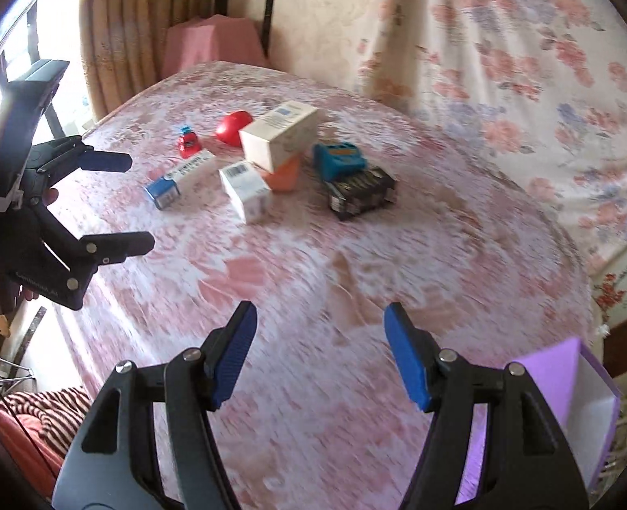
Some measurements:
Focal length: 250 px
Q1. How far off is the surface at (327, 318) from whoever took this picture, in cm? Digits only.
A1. 24.2

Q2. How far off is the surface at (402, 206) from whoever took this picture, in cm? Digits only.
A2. 33.2

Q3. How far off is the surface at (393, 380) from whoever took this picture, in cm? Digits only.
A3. 21.4

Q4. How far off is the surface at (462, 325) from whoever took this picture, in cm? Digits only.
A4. 25.0

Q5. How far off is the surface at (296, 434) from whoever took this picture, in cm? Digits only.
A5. 18.1

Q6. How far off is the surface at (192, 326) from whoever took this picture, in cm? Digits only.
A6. 22.0

